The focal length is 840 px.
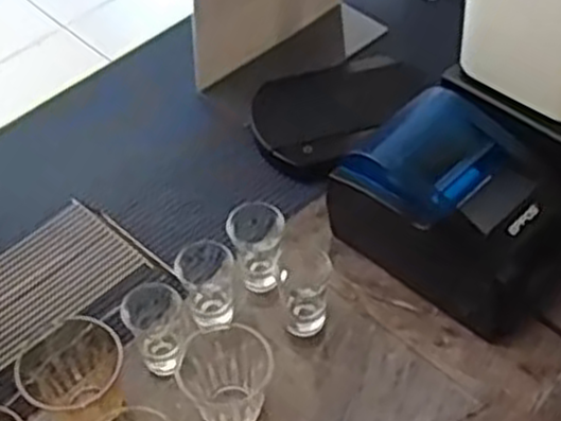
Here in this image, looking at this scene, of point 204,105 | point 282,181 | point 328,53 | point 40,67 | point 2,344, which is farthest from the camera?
point 40,67

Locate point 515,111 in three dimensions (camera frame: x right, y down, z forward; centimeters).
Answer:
(19.0, -8.0, 69.1)

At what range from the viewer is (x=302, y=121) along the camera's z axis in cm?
78.7

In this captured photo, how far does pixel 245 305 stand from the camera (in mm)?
703

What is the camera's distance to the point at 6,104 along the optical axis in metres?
2.064

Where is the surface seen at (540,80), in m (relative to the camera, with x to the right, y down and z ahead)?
(0.200, -0.100, 0.658)

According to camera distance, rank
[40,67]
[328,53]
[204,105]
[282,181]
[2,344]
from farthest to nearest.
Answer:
[40,67] → [328,53] → [204,105] → [282,181] → [2,344]

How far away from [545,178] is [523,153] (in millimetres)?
26

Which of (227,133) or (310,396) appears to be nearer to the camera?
(310,396)

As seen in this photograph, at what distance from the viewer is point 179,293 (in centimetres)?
63.2

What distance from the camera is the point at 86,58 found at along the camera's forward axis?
2.234 meters

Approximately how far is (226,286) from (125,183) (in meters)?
0.195

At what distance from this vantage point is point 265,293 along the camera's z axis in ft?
2.289

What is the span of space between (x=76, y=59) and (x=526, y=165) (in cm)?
173.3

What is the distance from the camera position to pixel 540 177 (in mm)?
668

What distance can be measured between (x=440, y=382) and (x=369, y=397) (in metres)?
0.056

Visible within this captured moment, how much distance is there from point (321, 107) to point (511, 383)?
30.9 cm

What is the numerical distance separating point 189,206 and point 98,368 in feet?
0.732

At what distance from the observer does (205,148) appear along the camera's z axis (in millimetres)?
841

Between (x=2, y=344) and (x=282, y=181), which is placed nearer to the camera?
(x=2, y=344)

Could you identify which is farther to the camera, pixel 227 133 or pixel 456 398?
pixel 227 133

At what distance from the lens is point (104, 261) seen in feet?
2.204

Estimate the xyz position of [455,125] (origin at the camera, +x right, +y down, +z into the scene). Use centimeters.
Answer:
(13.8, -6.7, 67.3)
